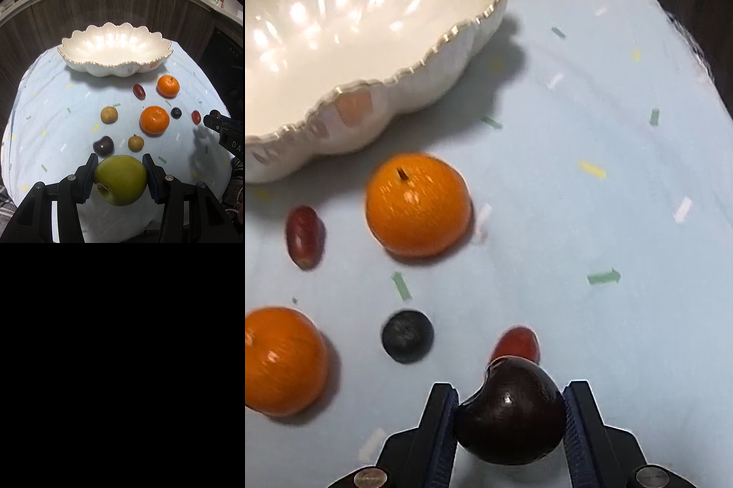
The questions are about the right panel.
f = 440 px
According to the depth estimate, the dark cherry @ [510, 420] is 99 millimetres from the camera.
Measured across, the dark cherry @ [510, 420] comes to 24 millimetres.
